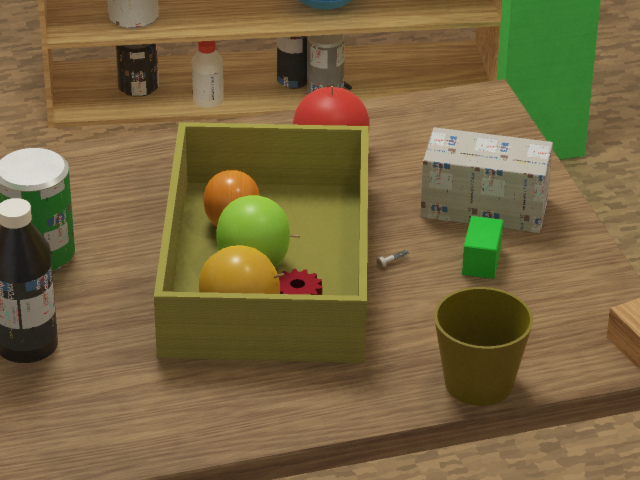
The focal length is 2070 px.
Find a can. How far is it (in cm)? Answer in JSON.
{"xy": [44, 196], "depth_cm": 203.8}
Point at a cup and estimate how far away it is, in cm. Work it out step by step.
Location: (481, 327)
Opposite edges: (483, 287), (483, 405)
Apparent span = 405 − 287 = 118 px
Physical span ≈ 11.1 cm
Depth = focal length × physical span ÷ apparent span = 2070 × 11.1 ÷ 118 = 194.7 cm
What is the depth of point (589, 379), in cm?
197.1
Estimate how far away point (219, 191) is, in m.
2.12
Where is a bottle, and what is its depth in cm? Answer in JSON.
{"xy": [25, 287], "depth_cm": 193.0}
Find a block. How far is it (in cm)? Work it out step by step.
Location: (482, 247)
Opposite edges: (478, 276), (486, 218)
Apparent span = √((486 − 478)² + (276 − 218)²) = 59 px
Physical span ≈ 6.2 cm
Depth = focal length × physical span ÷ apparent span = 2070 × 6.2 ÷ 59 = 217.5 cm
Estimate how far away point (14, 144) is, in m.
3.59
